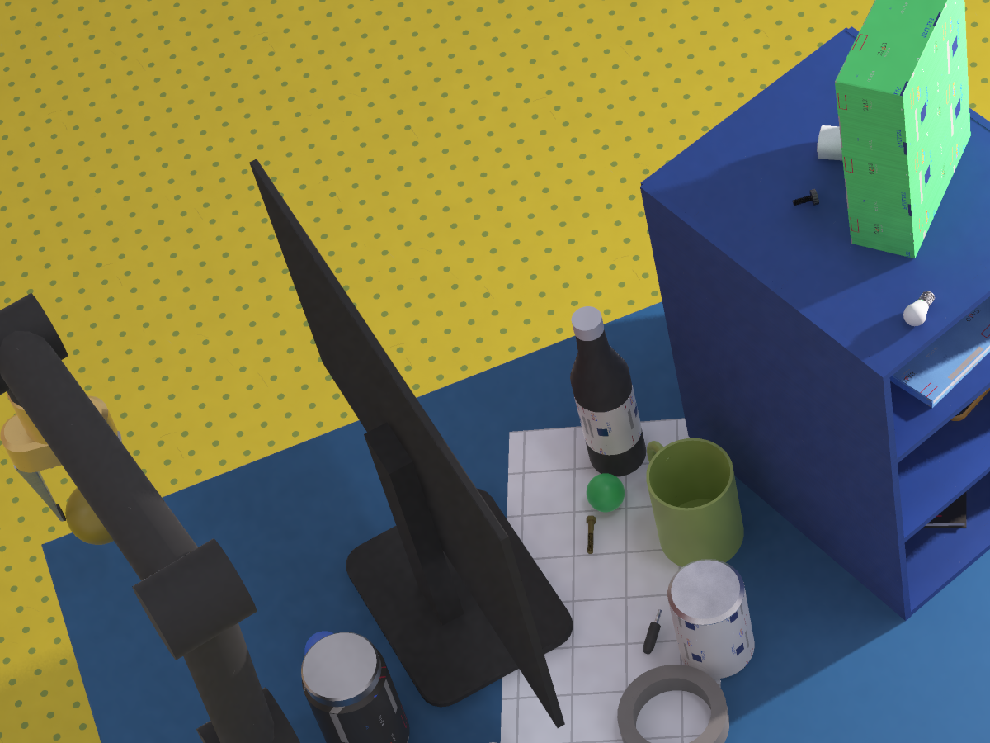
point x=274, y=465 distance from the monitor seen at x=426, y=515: 0.36 metres.
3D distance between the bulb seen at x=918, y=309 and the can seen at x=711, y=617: 0.39 metres.
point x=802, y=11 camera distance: 4.39 metres.
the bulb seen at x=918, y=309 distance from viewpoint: 2.34 metres.
